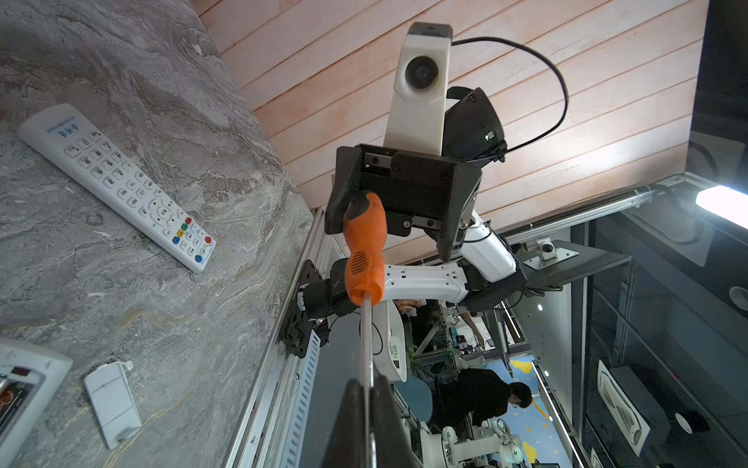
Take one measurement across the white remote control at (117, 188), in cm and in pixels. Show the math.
Physical size ~ 4.7 cm
Edges: (106, 204), (136, 166)
Apparent size = sqrt((136 - 106)**2 + (204 - 166)**2) = 48 px
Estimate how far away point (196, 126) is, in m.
0.407
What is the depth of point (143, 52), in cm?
35.5
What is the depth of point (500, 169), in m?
0.707
